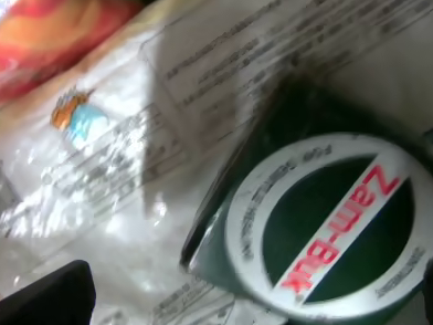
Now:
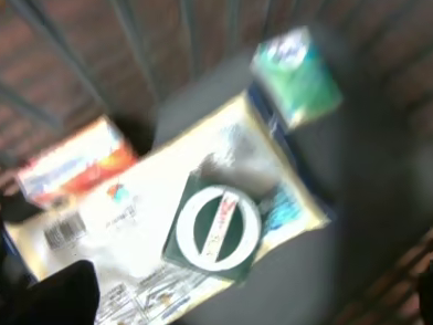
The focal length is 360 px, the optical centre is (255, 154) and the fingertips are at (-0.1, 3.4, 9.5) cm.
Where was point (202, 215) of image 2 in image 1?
[288, 202]
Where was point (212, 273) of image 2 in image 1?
[295, 320]
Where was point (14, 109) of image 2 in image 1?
out of view
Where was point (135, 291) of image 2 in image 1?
[148, 323]
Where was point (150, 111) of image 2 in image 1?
out of view
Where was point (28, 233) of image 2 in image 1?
out of view
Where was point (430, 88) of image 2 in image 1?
out of view
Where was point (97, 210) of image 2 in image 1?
[40, 159]
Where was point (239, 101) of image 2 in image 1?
out of view
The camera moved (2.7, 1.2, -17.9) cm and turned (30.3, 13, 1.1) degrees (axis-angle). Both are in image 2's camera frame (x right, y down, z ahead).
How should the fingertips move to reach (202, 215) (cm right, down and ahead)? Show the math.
Same point in image 1: (288, 202)
Lens distortion: small
Without the rotation = (288, 202) rotated by (-30.3, -13, -1.1) degrees = (205, 436)
Parallax in y = 436 - 215 = 221 px
Pixels from centre = 436 - 154 = 282 px
Depth = (focal length * move down - pixels from centre * move ahead) / parallax = (360 * 1.2 - 282 * (-17.9)) / 221 = (432 - (-5047.8)) / 221 = 5479.8 / 221 = 24.8 cm
Right of the camera = (x - centre x) * depth / focal length = (202 - 255) * 24.8 / 360 = -3.7 cm
Down from the camera = (y - centre y) * depth / focal length = (215 - 154) * 24.8 / 360 = 4.2 cm
Offset = (right, down, depth) - fingertips = (-3.7, 4.2, 24.8) - (-0.1, 3.4, 9.5) = (-3.6, 0.8, 15.3) cm
Between the fingers? no
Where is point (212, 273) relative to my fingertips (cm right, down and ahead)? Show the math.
Same point in image 1: (295, 320)
Lens distortion: small
Without the rotation = (295, 320) rotated by (-30.3, -13, -1.1) degrees = (217, 668)
Parallax in y = 668 - 273 = 395 px
Pixels from centre = 668 - 154 = 514 px
Depth = (focal length * move down - pixels from centre * move ahead) / parallax = (360 * 1.2 - 514 * (-17.9)) / 395 = (432 - (-9200.6)) / 395 = 9632.6 / 395 = 24.4 cm
Right of the camera = (x - centre x) * depth / focal length = (212 - 255) * 24.4 / 360 = -2.9 cm
Down from the camera = (y - centre y) * depth / focal length = (273 - 154) * 24.4 / 360 = 8.1 cm
Offset = (right, down, depth) - fingertips = (-2.9, 8.1, 24.4) - (-0.1, 3.4, 9.5) = (-2.8, 4.7, 14.9) cm
Between the fingers? no
